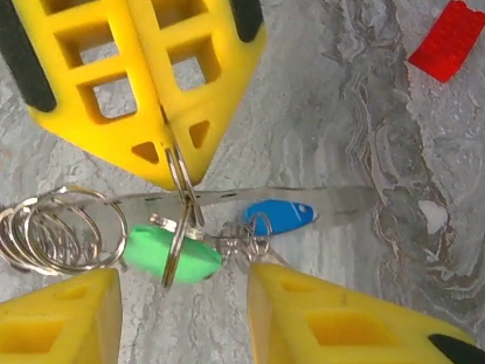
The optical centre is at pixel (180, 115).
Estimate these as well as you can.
Q: Relative to the camera, what is the 3D location of the blue key? Give three values in centimeters along the axes x right, y down, z forward.
A: (6.1, 6.1, 27.5)
Q: How many centimeters is the thin metal strip from the camera along each axis? The axes are x right, y down, z forward; give signed x, y, z.
A: (9.6, 5.6, 29.1)
